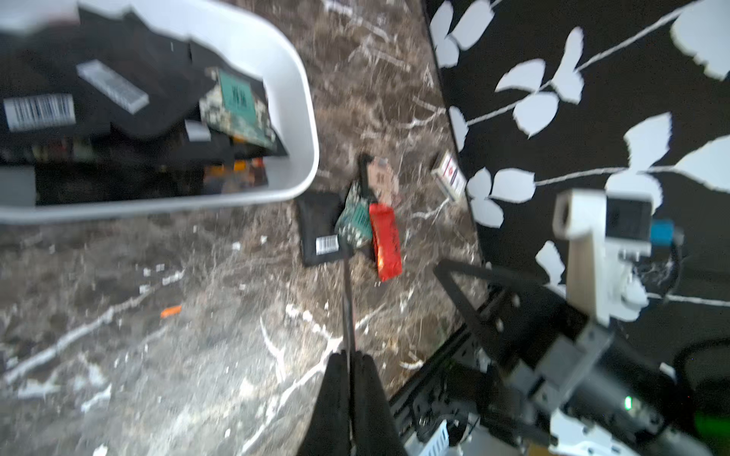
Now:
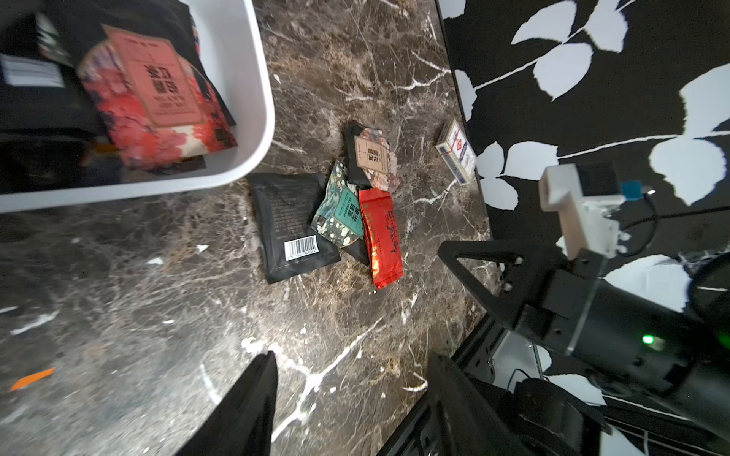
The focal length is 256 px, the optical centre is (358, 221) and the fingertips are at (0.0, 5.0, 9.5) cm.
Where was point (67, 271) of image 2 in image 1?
[190, 247]
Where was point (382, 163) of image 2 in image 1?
[387, 184]
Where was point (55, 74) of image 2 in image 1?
[207, 130]
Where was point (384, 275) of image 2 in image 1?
[387, 271]
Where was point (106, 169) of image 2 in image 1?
[215, 184]
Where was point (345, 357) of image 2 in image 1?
[356, 330]
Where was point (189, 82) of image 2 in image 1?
[265, 130]
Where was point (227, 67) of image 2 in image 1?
[285, 118]
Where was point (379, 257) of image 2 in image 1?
[383, 256]
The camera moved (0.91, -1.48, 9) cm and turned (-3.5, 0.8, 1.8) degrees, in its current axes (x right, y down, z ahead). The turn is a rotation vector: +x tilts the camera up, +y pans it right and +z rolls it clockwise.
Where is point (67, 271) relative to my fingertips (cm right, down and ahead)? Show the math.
Same point in image 1: (190, 247)
Lens distortion: small
Without the rotation = (190, 247) rotated by (3.5, -0.8, -1.8) degrees = (186, 237)
Shift in x = 186 - 67 = 119 px
Pixels from centre = 186 - 358 = -172 px
Depth = (focal length * move right - pixels from centre * move ahead) / shift = (256 * 0.91 - (-172) * 9) / 119 = (232.96 - (-1548)) / 119 = 1780.96 / 119 = 15.0 cm
Right of the camera = (x - centre x) * depth / focal length = (67 - 358) * 15.0 / 256 = -17.1 cm
Down from the camera = (y - centre y) * depth / focal length = (271 - 221) * 15.0 / 256 = 2.9 cm
Offset = (right, down, depth) - fingertips = (-17.1, 2.9, 15.0) - (0.0, 5.0, 9.5) = (-17.1, -2.1, 5.5) cm
Between the fingers? no
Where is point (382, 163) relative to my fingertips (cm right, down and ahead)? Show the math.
Same point in image 1: (387, 184)
Lens distortion: small
Without the rotation = (387, 184) rotated by (3.5, -0.8, -1.8) degrees = (382, 167)
Shift in y = 167 - 163 = 4 px, too small to triangulate
Depth by eye ≈ 31.2 cm
Right of the camera ≈ 2.9 cm
Down from the camera ≈ -6.6 cm
Offset = (right, down, depth) - fingertips = (2.9, -6.6, 31.2) - (0.0, 5.0, 9.5) = (2.9, -11.6, 21.7) cm
Between the fingers? no
